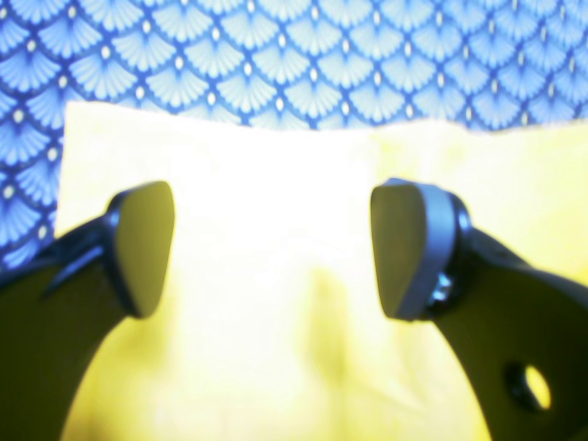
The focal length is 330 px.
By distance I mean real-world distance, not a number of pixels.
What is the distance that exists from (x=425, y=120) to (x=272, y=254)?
0.12 meters

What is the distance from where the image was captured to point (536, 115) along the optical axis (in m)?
0.21

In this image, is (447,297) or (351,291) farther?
(351,291)

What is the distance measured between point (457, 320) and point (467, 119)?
165 millimetres

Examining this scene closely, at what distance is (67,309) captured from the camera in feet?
0.21

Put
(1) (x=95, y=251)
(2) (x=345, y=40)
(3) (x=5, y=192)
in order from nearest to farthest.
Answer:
(1) (x=95, y=251) → (3) (x=5, y=192) → (2) (x=345, y=40)

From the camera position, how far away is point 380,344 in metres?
0.17

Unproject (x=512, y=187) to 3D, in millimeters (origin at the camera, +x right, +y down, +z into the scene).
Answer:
(127, -19, 200)

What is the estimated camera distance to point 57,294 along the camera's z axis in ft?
0.20

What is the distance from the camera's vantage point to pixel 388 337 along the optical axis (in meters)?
0.17

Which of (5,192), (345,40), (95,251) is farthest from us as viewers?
(345,40)

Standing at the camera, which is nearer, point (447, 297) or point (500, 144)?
point (447, 297)

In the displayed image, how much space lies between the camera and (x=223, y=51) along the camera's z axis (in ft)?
0.62

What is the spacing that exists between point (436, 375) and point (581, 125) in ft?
0.59

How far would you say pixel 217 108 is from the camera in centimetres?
18.4

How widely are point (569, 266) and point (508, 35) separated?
5.77 inches

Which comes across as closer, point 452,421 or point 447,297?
point 447,297

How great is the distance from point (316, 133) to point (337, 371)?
0.417 feet

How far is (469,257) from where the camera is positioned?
2.92 inches

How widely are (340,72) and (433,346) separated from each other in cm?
16.1

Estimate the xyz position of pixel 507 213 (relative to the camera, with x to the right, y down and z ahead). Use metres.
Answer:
(0.122, -0.004, 0.197)

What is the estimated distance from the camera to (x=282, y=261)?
6.78 inches

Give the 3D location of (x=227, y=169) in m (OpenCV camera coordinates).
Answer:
(-0.036, -0.027, 0.176)
